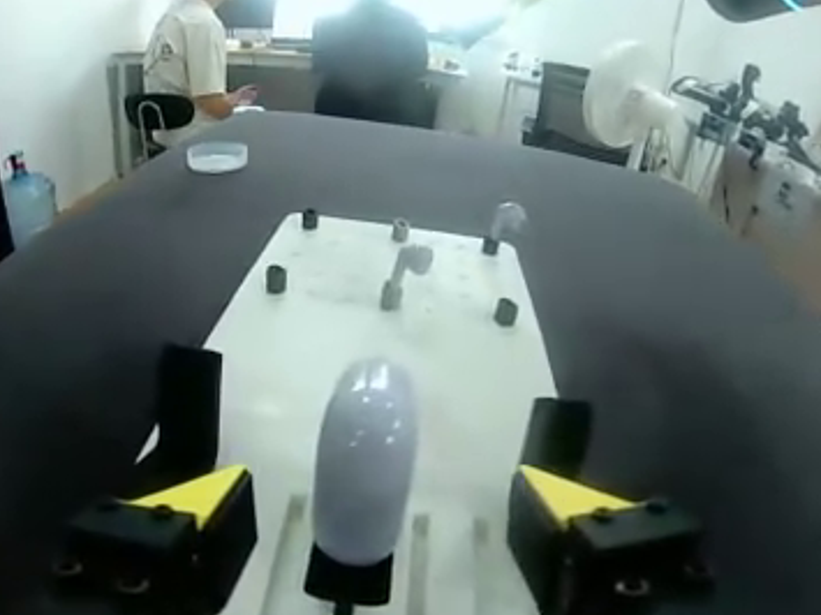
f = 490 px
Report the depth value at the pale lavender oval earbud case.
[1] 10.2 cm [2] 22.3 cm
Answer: [1] 10.2 cm
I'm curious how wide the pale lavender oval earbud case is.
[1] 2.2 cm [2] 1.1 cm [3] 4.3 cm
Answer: [1] 2.2 cm
